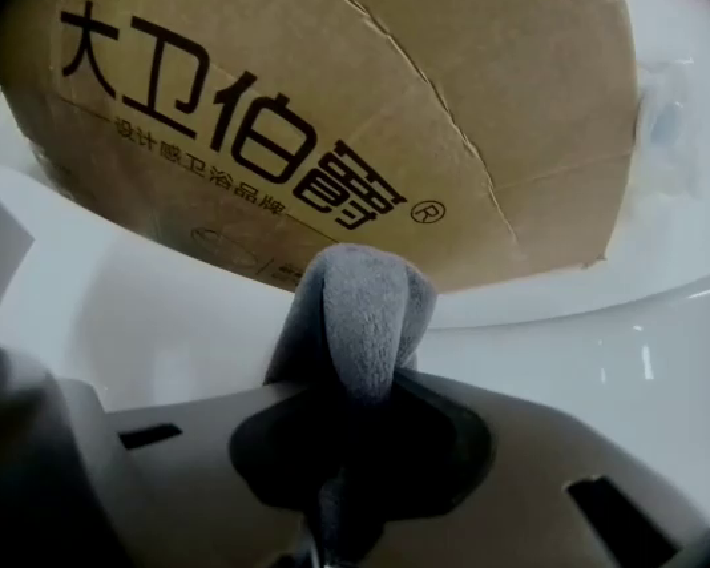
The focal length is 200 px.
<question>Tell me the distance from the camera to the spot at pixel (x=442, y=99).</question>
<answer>3.2 inches</answer>
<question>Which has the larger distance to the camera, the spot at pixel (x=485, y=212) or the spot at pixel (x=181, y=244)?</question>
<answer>The spot at pixel (x=181, y=244)</answer>
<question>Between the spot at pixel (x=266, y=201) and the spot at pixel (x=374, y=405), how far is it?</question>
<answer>7.7 inches</answer>
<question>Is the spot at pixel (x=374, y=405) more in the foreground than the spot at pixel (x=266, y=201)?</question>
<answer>Yes</answer>
